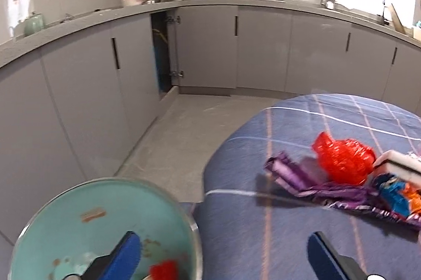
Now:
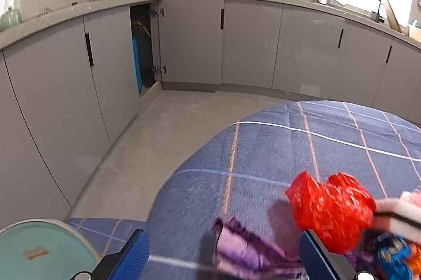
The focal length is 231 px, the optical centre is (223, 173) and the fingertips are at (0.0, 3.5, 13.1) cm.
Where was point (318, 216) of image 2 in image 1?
[335, 156]
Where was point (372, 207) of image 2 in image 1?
[373, 156]
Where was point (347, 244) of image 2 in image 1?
[357, 176]
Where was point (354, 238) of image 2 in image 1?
[362, 175]
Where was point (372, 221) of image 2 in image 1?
[374, 166]
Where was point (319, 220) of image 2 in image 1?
[336, 158]
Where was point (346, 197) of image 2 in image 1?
[353, 146]
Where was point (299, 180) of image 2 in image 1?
[320, 138]
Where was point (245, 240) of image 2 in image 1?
[290, 168]
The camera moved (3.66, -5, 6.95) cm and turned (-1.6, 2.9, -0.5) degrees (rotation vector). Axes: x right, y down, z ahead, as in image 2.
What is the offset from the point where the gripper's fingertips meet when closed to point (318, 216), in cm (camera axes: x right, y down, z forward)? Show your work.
Match in image 1: (335, 156)
Lens distortion: too large to triangulate
Estimated depth ≈ 14.2 cm
Right of the camera ≈ 6.3 cm
Down from the camera ≈ 2.9 cm
From the fingertips = (right, down, depth) - fingertips = (6.3, 2.9, 14.2) - (0.0, 3.5, 13.1) = (6.3, -0.6, 1.1) cm
Between the fingers? no
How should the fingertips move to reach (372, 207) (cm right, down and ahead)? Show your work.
Match in image 1: (373, 156)
Lens distortion: too large to triangulate
Estimated depth ≈ 15.0 cm
Right of the camera ≈ 11.5 cm
Down from the camera ≈ 2.7 cm
From the fingertips = (right, down, depth) - fingertips = (11.5, 2.7, 15.0) - (0.0, 3.5, 13.1) = (11.5, -0.8, 1.9) cm
Between the fingers? no
